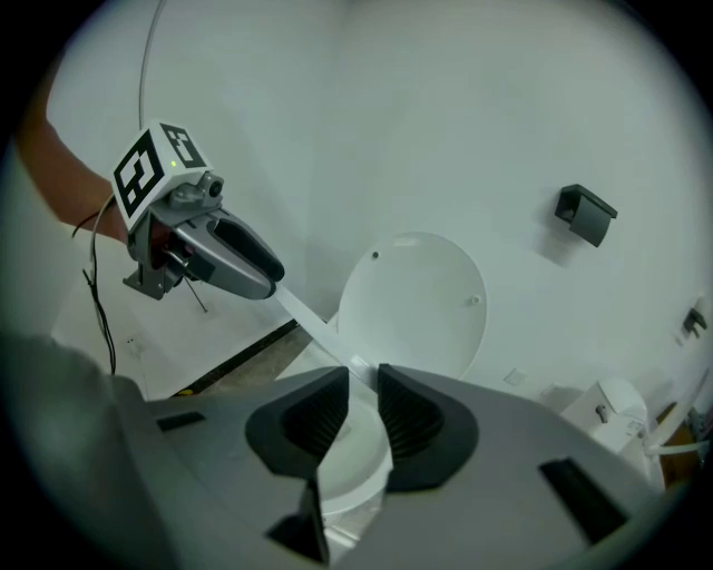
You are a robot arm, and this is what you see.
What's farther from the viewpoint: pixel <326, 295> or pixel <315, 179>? pixel <326, 295>
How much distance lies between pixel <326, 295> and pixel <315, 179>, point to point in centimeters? 65.2
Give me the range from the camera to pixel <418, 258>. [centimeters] 36.6
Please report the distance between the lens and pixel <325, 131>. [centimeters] 63.0
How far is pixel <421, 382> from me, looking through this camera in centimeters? 8.0
